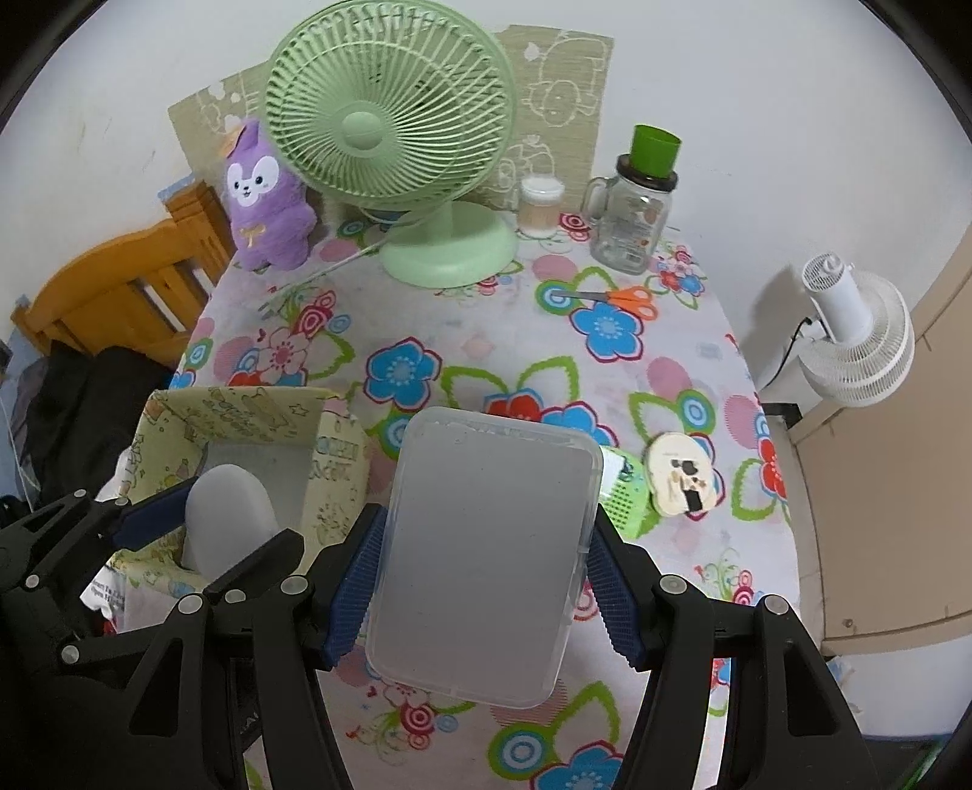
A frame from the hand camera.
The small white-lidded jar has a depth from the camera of 40.0 centimetres.
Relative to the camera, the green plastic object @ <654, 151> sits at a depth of 28.3 centimetres.
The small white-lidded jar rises 7.4 centimetres from the table.
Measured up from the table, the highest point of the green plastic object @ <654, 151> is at 18.6 centimetres.
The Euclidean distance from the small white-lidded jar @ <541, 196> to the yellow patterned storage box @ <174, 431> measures 47.7 centimetres.
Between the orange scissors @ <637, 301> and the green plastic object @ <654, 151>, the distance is 18.2 centimetres.
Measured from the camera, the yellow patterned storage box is 25.8 centimetres away.
